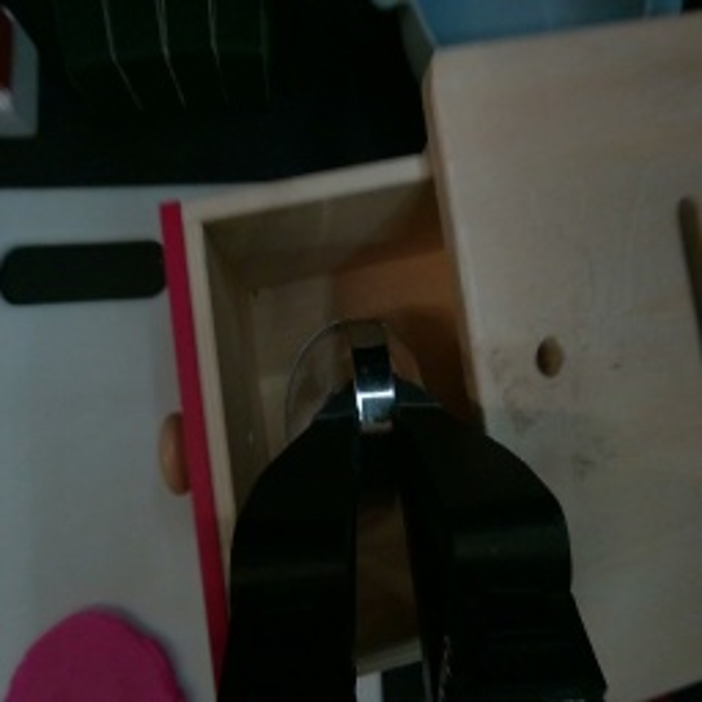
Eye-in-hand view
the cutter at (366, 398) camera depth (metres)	0.116
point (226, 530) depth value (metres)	0.110
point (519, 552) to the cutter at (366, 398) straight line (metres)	0.053
